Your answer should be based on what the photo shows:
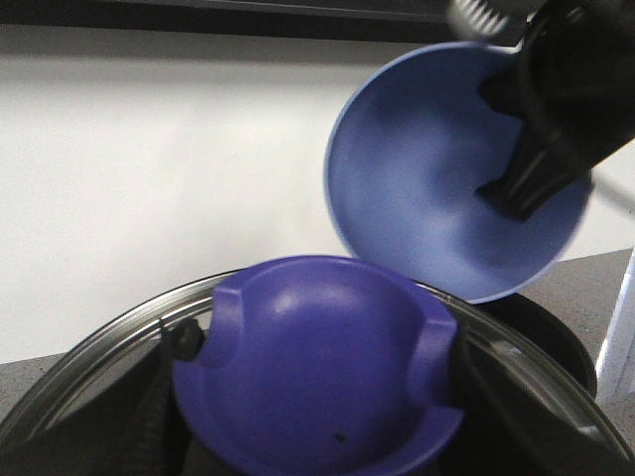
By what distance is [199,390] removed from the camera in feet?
0.30

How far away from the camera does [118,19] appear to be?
334mm

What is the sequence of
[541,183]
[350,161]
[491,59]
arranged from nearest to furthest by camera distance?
[541,183] → [491,59] → [350,161]

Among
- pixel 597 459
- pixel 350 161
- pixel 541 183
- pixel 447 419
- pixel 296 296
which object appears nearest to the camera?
pixel 597 459

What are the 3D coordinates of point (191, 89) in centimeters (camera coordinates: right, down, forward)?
(-11.2, -11.4, 43.5)

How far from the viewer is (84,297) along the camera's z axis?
1.546ft

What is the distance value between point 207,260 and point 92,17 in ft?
0.84

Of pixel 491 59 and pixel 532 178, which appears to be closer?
pixel 532 178

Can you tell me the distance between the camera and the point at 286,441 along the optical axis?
92 millimetres

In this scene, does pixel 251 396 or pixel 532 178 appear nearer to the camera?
pixel 251 396

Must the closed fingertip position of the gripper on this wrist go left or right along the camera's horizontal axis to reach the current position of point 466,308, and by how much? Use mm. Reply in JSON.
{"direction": "right", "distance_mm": 62}

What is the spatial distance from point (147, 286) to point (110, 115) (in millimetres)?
173

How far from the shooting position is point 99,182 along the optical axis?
1.424 ft

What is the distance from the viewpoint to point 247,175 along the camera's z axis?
0.49 m

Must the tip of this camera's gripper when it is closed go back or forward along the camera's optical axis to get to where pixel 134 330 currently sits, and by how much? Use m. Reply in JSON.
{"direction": "forward", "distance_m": 0.056}

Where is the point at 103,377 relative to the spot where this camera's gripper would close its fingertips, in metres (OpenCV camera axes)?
(-0.070, 0.019, 0.046)

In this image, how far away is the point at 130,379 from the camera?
8.3 centimetres

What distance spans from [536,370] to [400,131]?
0.15 metres

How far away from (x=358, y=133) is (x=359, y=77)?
238 mm

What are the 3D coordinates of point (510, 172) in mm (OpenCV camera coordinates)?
(93, -22, 239)

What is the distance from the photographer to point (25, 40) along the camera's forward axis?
0.37 meters

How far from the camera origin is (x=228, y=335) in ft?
0.35

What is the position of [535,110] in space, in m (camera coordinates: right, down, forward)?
(0.098, -0.049, 0.222)

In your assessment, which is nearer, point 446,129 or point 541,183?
point 541,183

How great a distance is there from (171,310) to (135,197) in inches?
11.69

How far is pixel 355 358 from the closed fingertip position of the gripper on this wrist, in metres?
0.01

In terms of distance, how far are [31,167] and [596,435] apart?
425 mm
